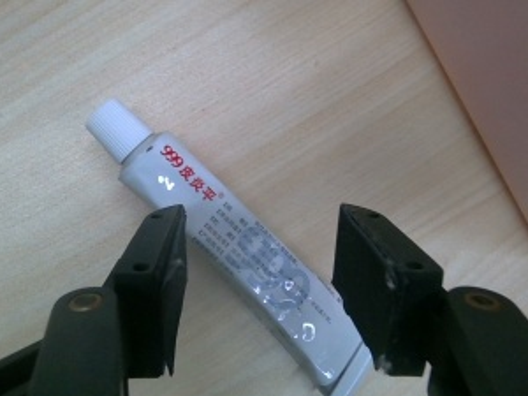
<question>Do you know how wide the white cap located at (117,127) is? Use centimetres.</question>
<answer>1.6 centimetres.</answer>
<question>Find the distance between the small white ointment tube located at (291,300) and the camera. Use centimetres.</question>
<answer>12.8 centimetres.</answer>
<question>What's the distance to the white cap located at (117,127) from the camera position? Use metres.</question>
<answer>0.115 metres.</answer>
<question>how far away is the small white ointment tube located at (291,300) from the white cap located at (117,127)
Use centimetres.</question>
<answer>7.9 centimetres.</answer>
